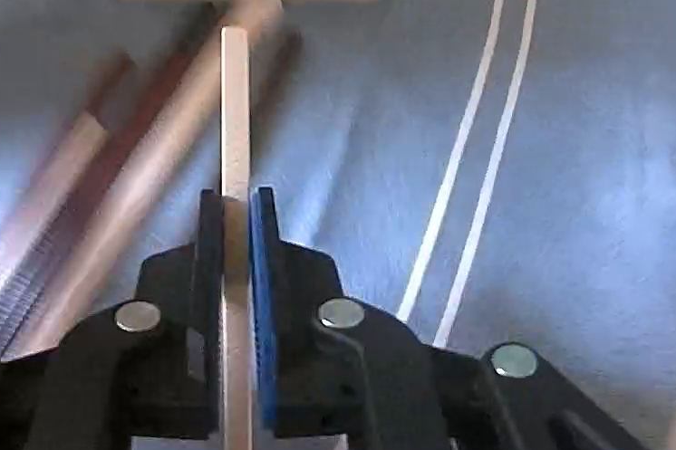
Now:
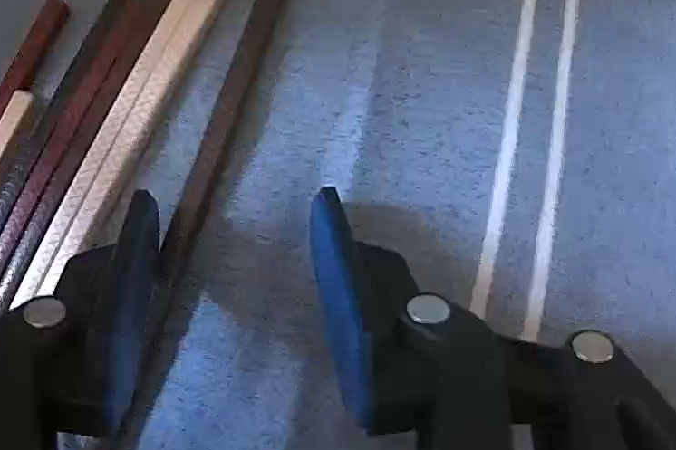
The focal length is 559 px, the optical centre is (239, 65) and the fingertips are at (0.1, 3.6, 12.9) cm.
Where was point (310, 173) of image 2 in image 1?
[290, 205]
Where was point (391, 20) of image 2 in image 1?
[373, 82]
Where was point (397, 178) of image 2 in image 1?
[359, 209]
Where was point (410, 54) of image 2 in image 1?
[384, 111]
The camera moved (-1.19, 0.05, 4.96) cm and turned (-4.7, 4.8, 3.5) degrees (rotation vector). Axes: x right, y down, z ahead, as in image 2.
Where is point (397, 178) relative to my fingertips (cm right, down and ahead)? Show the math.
Match in image 1: (359, 209)
Lens distortion: small
Without the rotation = (359, 209) rotated by (4.7, -4.8, -3.5) degrees = (316, 153)
Shift in x = 316 - 397 = -81 px
Pixels from centre = 316 - 239 = 77 px
Depth = (focal length · move right - pixels from centre · move ahead) / shift = (559 · (-1.19) - 77 · 4.96) / (-81) = (-665.21 - 381.92) / (-81) = -1047.13 / (-81) = 12.9 cm
Right of the camera ≈ 3.8 cm
Down from the camera ≈ 2.8 cm
Offset = (right, down, depth) - fingertips = (3.8, 2.8, 12.9) - (0.1, 3.6, 12.9) = (3.7, -0.8, 0.0) cm
Would closing now pinch that exact spot? maybe
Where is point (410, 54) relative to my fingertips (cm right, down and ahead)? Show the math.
Match in image 1: (384, 111)
Lens distortion: small
Without the rotation = (384, 111) rotated by (4.7, -4.8, -3.5) degrees = (336, 57)
Shift in x = 336 - 410 = -74 px
Pixels from centre = 336 - 239 = 97 px
Depth = (focal length · move right - pixels from centre · move ahead) / shift = (559 · (-1.19) - 97 · 4.96) / (-74) = (-665.21 - 481.12) / (-74) = -1146.33 / (-74) = 15.5 cm
Right of the camera ≈ 4.9 cm
Down from the camera ≈ -0.3 cm
Offset = (right, down, depth) - fingertips = (4.9, -0.3, 15.5) - (0.1, 3.6, 12.9) = (4.8, -3.9, 2.6) cm
Would closing now pinch that exact spot? no
